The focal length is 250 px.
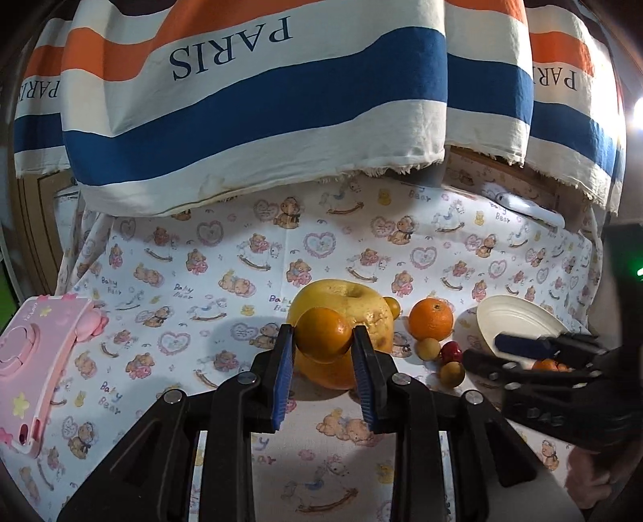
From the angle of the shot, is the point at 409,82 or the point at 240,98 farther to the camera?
the point at 240,98

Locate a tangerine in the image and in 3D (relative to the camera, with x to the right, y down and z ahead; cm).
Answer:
(322, 334), at (0.1, 3.0, 10.9)

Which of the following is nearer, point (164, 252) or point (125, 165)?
point (125, 165)

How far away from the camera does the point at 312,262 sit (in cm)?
29.3

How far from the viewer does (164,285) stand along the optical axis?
28.3 cm

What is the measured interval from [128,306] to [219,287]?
13.5 cm

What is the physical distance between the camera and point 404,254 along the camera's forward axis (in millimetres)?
291

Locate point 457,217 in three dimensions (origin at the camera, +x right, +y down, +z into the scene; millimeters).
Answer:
(167, -61, 262)

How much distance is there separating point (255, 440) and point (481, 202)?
348 millimetres

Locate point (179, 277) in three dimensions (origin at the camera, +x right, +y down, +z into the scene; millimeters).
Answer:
(-186, 13, 287)

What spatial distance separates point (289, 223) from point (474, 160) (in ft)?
1.161

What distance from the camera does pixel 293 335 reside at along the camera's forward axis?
11.3 centimetres

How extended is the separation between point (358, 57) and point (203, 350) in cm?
29.2

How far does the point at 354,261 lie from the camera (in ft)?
0.960

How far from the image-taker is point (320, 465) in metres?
0.126

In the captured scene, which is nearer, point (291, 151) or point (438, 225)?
point (291, 151)

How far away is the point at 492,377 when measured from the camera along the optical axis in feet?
0.389

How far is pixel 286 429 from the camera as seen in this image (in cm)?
14.9
